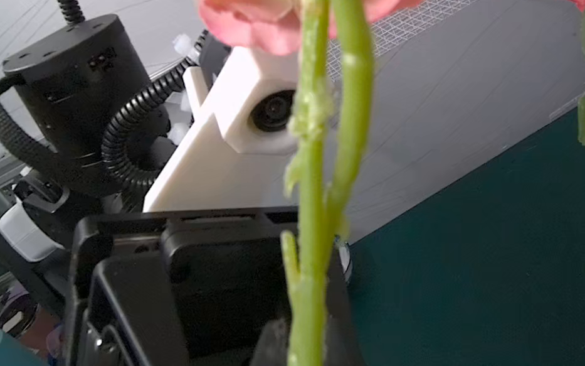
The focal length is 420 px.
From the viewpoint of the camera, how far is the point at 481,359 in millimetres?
539

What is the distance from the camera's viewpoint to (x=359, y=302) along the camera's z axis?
68.2 cm

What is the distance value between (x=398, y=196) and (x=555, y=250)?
27.2cm

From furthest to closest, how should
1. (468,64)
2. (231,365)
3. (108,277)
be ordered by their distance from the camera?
1. (468,64)
2. (231,365)
3. (108,277)

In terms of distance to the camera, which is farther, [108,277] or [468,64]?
[468,64]

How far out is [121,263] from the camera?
5.52 inches

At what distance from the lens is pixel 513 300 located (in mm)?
570

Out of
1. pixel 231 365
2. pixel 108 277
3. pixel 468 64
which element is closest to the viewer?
pixel 108 277

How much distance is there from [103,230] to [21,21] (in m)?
0.546

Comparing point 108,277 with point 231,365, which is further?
point 231,365

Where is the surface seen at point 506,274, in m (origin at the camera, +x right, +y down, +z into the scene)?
(0.292, 0.111, 0.601)

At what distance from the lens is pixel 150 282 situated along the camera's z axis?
139 millimetres

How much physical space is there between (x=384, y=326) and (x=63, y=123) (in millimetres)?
532

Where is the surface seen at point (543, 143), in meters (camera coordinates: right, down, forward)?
(0.443, -0.069, 0.737)

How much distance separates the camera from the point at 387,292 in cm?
66.9

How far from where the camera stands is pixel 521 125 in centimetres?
79.1

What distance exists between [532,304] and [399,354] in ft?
0.577

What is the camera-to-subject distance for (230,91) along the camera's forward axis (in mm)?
140

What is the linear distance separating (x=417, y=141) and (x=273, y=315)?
649 millimetres

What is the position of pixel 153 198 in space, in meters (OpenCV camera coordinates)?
(-0.055, 0.005, 0.173)

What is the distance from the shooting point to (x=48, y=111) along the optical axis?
0.653ft

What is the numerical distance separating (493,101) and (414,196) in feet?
0.719
